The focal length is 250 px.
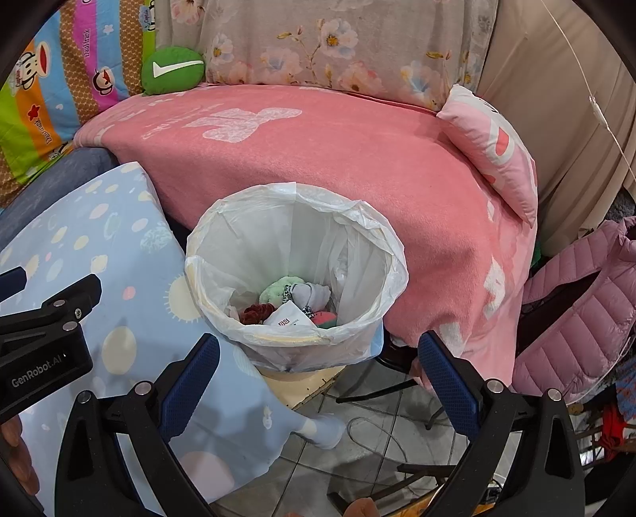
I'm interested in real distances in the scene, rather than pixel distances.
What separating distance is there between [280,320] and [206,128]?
0.43 metres

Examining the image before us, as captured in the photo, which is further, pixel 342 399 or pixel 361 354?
pixel 342 399

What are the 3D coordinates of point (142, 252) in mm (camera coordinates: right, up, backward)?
(-233, 20, -264)

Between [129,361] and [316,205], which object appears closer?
[129,361]

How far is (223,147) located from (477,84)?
827 millimetres

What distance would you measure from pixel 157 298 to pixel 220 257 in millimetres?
111

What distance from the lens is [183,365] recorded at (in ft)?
0.24

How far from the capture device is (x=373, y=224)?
1.035 ft

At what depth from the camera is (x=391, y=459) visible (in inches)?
27.07

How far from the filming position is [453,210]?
13.13 inches

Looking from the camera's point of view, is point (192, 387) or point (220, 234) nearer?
point (192, 387)

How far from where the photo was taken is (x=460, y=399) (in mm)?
67

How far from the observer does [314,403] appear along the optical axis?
827 mm

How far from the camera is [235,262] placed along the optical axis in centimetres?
36.3

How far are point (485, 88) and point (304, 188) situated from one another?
0.78m

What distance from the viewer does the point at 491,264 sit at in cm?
31.0

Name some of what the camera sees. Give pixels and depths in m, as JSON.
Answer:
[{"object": "pink blanket", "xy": [318, 159], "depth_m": 0.378}, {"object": "bin", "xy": [296, 275], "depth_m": 0.476}, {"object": "white plastic bag", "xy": [247, 223], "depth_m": 0.354}]

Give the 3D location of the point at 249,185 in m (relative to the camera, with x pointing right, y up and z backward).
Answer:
(-0.122, 0.141, -0.399)
